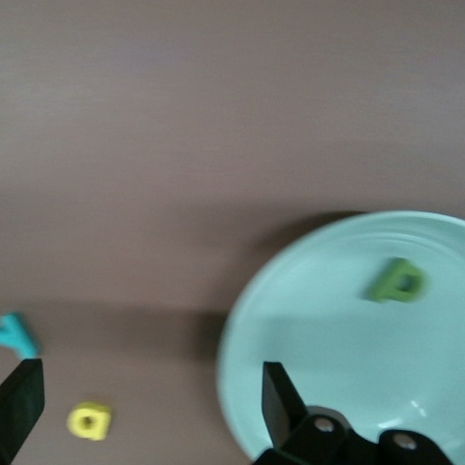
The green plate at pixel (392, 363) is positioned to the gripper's right.
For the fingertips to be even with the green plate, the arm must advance 7.8 centimeters.
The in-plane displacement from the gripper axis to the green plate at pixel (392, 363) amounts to 15.3 centimeters right and 3.6 centimeters down.
